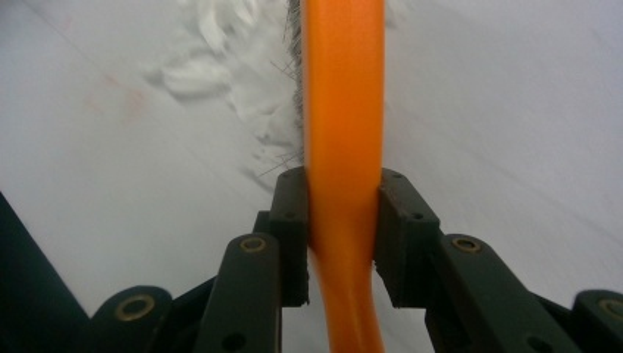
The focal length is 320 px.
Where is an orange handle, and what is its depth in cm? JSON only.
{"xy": [343, 22], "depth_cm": 8.4}
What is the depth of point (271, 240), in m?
0.073
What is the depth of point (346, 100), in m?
0.087
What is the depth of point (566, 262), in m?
0.137
